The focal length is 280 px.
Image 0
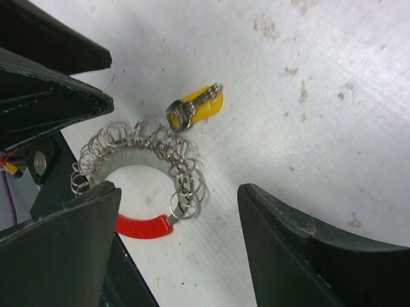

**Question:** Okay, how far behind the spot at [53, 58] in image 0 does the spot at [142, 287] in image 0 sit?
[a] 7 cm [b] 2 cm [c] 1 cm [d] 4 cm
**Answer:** [a] 7 cm

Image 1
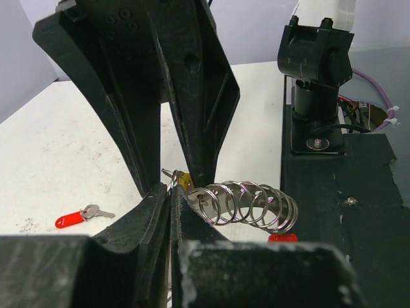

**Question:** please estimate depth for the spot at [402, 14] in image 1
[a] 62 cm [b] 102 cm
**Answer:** [a] 62 cm

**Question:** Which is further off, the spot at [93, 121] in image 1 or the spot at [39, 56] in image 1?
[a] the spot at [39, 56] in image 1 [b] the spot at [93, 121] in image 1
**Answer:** [a] the spot at [39, 56] in image 1

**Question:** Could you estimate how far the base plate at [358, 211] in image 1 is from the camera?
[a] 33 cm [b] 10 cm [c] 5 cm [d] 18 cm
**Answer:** [a] 33 cm

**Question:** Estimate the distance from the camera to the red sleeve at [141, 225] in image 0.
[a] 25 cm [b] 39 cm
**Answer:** [a] 25 cm

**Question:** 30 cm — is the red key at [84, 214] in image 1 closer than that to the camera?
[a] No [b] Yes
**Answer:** [a] No

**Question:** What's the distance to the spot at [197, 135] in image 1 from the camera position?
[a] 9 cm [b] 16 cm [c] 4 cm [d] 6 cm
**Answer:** [b] 16 cm

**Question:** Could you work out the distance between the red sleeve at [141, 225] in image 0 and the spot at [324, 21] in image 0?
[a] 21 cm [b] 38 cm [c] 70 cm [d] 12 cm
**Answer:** [a] 21 cm

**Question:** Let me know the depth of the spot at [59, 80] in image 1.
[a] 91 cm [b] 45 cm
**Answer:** [a] 91 cm

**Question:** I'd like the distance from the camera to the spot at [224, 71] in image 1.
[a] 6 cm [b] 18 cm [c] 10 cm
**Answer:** [b] 18 cm

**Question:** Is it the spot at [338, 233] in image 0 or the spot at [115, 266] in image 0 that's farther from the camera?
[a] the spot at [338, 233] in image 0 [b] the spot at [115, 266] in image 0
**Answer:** [b] the spot at [115, 266] in image 0

